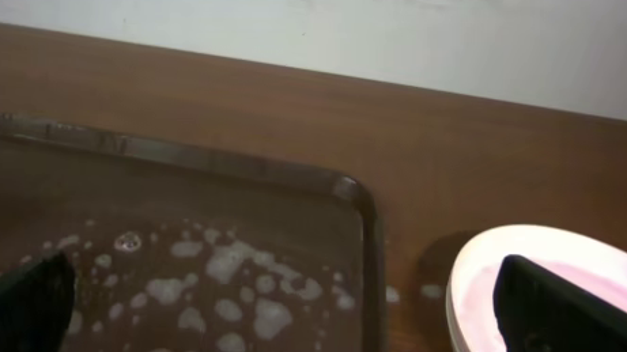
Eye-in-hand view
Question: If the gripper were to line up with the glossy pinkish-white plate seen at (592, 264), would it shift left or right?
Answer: right

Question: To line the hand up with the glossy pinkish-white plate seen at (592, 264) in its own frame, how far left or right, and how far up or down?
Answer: 228mm to the right, then 164mm down

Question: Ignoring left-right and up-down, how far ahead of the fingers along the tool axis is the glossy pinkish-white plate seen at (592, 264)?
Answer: 177mm

